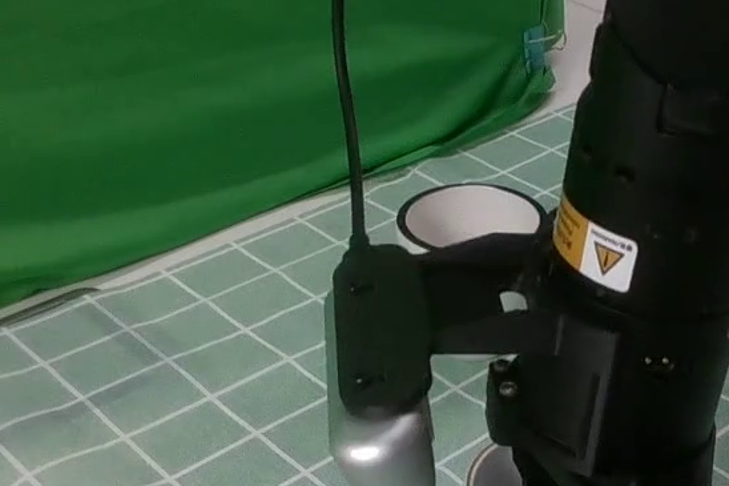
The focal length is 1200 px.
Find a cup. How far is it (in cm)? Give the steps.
Location: (460, 212)
Opposite edges: (397, 225), (533, 201)
Size in the image = sqrt((533 - 397)**2 + (225 - 201)**2) = 138 px
Real size ~ 7.3 cm
Depth = focal length * real size / size in the image = 1200 * 7.3 / 138 = 63.5 cm
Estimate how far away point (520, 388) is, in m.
0.350
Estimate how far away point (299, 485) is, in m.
0.556
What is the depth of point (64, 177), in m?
0.663
